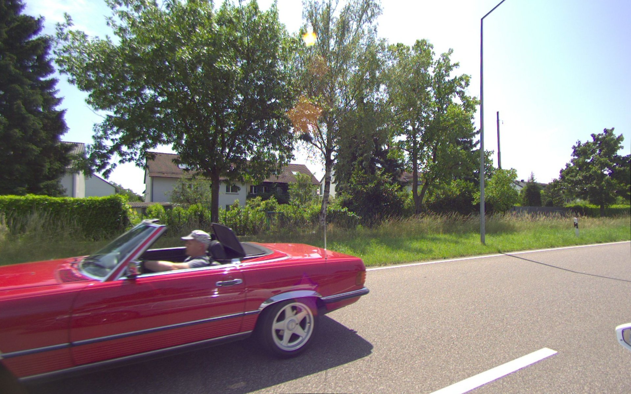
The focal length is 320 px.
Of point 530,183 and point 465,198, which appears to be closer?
point 465,198

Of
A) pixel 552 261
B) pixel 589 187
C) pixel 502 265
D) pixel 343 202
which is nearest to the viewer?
pixel 502 265

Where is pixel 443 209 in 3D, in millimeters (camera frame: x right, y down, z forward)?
(10289, 785, 26552)

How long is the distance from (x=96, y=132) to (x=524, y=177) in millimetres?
46007

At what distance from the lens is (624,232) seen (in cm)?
1747

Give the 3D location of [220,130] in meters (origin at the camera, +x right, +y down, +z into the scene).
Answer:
(-4.08, -2.77, 13.52)

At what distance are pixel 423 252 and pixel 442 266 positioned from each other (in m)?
1.47

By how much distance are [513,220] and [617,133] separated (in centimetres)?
2812

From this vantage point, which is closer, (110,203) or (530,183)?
(110,203)

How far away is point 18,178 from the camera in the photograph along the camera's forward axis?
18299 mm

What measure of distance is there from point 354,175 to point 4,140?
69.0 ft

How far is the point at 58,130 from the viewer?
2133 cm

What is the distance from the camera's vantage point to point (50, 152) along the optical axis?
2110cm

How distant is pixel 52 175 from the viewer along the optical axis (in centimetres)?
2032

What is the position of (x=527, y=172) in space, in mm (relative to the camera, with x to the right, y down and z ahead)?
(27031, -3341, 41673)

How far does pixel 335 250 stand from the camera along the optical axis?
364 centimetres

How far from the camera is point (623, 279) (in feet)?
21.8

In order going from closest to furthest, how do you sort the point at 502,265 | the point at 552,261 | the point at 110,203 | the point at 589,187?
the point at 502,265, the point at 552,261, the point at 110,203, the point at 589,187

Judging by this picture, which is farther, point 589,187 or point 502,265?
point 589,187

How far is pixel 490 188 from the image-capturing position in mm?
24707

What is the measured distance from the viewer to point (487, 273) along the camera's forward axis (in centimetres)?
703

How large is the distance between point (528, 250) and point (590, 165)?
3386 cm

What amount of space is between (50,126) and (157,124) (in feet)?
56.0
